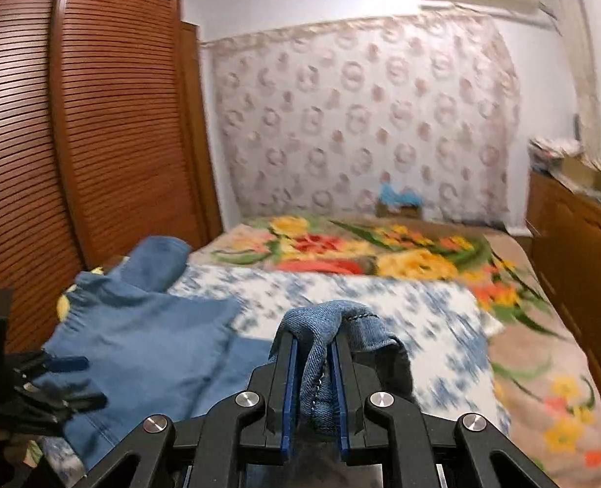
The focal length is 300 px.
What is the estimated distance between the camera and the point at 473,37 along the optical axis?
1.46 meters

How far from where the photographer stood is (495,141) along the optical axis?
5.486 feet

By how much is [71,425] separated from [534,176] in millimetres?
2328

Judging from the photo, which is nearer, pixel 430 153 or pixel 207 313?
pixel 207 313

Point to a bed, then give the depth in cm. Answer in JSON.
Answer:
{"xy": [561, 372], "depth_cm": 49.7}

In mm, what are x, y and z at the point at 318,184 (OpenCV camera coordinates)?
(127, -439, 2236)

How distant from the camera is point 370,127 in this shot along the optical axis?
197.4 cm

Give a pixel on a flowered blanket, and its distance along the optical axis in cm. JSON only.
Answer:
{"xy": [365, 249], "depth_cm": 126.2}

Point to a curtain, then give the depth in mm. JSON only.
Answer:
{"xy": [365, 117], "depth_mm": 1954}

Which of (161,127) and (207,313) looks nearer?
(207,313)

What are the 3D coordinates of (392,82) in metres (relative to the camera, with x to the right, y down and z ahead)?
(0.596, -1.092, 1.799)

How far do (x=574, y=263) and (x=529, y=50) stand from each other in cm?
144.7

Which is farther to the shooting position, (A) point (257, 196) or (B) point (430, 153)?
(A) point (257, 196)

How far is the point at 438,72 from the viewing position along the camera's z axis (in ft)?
5.44

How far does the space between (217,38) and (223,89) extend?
1.517ft

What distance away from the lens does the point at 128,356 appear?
37.0 cm

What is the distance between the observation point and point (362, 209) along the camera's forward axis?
2.20m

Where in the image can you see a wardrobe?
(46,151)

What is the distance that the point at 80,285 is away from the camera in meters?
0.46

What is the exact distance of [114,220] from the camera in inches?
39.21

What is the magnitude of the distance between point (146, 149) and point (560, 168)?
2147 millimetres
